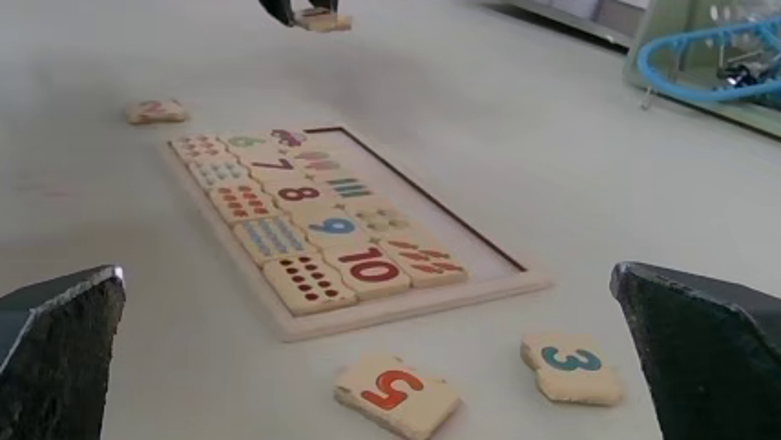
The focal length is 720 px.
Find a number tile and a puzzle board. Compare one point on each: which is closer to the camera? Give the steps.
Number tile: at (575, 375), depth: about 24.4 cm
Puzzle board: at (340, 241), depth: about 31.8 cm
Compare the depths: 24.4 < 31.8
Closer to the camera: number tile
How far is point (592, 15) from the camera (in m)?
0.75
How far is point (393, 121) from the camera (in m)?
0.47
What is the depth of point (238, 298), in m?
0.28
